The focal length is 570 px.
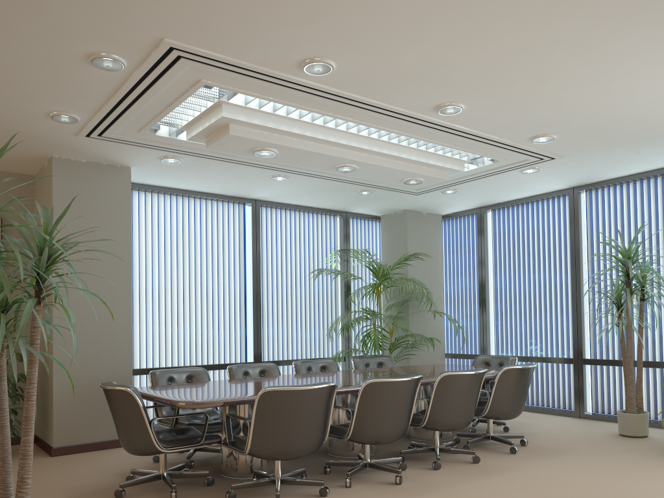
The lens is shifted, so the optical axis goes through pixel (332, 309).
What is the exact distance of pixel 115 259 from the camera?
6152 mm

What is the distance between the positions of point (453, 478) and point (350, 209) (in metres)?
5.05

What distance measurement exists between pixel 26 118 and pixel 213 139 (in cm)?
154

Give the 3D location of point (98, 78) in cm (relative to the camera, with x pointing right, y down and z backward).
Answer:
(-165, -164, -404)

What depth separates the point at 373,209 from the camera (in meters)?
8.82

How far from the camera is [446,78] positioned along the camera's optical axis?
4.13 meters

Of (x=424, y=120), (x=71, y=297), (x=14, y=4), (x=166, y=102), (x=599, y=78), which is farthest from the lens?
(x=71, y=297)

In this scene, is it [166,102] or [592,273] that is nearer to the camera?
[166,102]

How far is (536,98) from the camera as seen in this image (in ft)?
14.9

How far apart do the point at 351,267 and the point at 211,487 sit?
5181 millimetres

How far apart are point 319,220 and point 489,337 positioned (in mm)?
3158

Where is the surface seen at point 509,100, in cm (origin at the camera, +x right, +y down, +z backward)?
(142, -167, -457)

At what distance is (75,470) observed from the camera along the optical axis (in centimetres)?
515

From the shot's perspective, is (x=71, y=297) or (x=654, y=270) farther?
(x=654, y=270)

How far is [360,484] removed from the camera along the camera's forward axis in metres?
4.54

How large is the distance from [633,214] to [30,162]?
698 centimetres

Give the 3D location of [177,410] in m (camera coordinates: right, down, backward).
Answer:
(-1.33, 0.86, -4.91)

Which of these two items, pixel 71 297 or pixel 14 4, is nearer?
pixel 14 4

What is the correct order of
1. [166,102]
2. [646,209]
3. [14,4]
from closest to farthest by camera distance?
1. [14,4]
2. [166,102]
3. [646,209]

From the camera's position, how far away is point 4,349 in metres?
2.31

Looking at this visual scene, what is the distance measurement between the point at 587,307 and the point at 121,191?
5960 millimetres

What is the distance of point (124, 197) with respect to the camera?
624 centimetres

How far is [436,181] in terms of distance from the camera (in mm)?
6409
